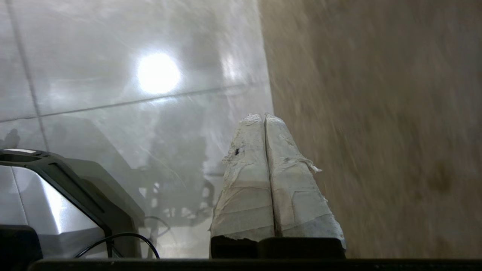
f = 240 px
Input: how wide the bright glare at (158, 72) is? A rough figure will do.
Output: Around 10 cm across.
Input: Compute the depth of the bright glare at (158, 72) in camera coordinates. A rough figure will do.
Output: 60 cm or so.
